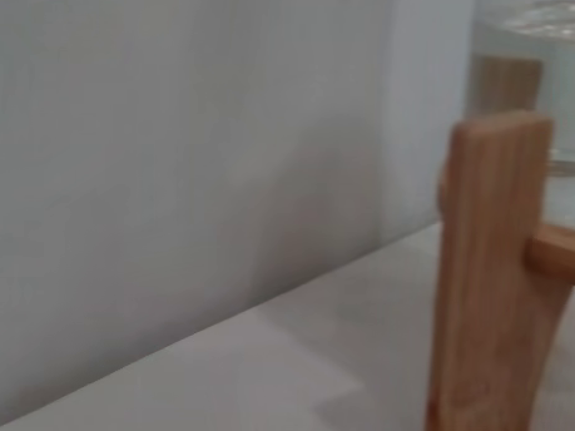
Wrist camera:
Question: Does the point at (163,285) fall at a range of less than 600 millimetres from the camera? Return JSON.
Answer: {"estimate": true}

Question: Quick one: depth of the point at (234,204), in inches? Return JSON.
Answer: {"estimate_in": 15.7}

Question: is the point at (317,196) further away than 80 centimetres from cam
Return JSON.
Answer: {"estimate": false}

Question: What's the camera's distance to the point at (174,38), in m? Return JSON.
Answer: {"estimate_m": 0.342}

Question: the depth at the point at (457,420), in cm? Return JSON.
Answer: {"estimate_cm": 27.0}

